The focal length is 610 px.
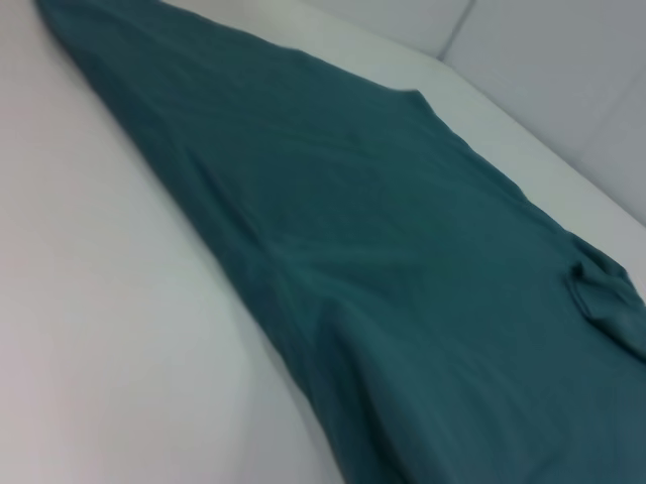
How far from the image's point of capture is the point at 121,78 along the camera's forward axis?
468 mm

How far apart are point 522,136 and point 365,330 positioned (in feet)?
2.73

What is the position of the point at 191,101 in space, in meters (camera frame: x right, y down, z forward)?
(-0.101, -0.117, 0.497)

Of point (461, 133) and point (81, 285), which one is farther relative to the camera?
point (461, 133)

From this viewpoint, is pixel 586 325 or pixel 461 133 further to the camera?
pixel 461 133

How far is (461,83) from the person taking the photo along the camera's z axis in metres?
1.23

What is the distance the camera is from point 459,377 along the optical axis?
358 mm

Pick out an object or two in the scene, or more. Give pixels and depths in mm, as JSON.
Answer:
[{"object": "shirt", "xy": [405, 282], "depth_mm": 419}]

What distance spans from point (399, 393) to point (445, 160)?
17.72 inches

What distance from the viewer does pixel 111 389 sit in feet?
0.80

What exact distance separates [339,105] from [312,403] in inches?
18.25

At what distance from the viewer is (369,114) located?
2.350ft

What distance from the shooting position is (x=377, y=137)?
2.156 feet

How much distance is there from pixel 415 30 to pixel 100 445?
1.19 m

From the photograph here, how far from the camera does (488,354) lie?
15.55 inches

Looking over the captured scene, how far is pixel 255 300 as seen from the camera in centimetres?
32.4

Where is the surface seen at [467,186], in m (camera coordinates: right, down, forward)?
(0.165, -0.066, 0.671)

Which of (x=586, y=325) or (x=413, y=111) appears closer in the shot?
(x=586, y=325)
